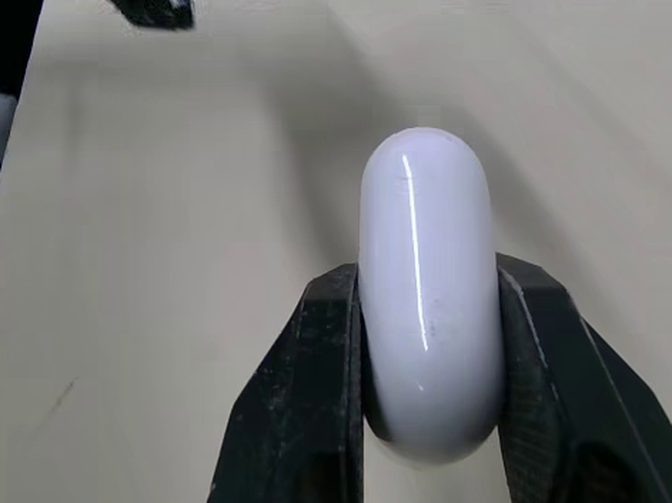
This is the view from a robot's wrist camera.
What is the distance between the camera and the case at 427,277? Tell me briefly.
Maybe 7.5 centimeters.
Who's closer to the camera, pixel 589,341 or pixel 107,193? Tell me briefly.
Pixel 589,341 is nearer the lens.
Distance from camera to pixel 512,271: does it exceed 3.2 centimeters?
Yes
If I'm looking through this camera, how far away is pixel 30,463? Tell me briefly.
About 18.9 centimeters.
